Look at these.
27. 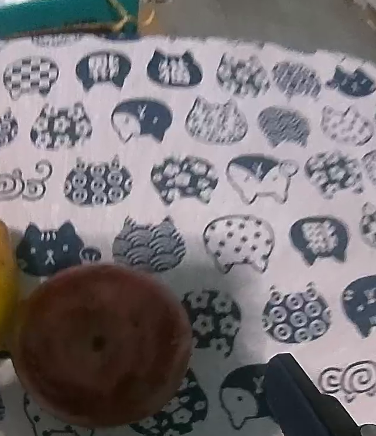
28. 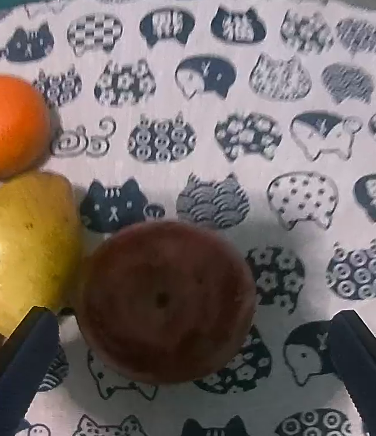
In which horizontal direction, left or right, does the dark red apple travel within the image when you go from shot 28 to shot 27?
left
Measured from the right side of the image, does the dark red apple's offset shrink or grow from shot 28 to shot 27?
grow
